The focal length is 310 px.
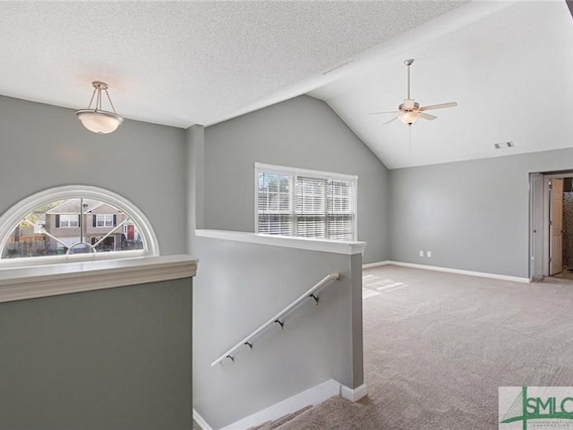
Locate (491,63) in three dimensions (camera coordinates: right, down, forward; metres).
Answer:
(2.98, -2.21, 4.58)

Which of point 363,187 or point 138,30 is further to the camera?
point 363,187

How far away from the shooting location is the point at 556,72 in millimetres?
4435

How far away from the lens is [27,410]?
1213 mm

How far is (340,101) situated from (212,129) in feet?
9.91

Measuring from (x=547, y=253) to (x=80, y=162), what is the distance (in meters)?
8.46

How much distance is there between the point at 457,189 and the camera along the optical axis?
688 centimetres

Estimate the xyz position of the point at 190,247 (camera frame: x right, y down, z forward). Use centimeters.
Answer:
(-142, 48, 451)

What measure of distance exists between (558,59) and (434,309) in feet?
12.4

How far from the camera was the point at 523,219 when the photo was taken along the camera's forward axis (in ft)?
19.8

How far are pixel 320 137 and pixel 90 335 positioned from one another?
5.81 meters

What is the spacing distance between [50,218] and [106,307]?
311 cm

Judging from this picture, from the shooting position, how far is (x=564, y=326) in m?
3.74

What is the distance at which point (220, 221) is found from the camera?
15.8ft

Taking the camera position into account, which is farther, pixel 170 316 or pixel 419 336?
pixel 419 336

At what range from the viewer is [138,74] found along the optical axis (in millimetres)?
2788

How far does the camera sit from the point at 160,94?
3283 mm

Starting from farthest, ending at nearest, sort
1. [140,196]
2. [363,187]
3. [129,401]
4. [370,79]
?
[363,187]
[370,79]
[140,196]
[129,401]

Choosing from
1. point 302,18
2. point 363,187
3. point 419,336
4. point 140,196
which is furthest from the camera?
point 363,187

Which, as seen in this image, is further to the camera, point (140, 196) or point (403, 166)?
point (403, 166)

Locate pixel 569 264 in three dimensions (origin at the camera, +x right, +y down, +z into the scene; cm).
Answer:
(679, 120, 759)

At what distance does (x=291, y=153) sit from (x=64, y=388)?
513cm

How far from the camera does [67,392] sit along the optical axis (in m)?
1.29
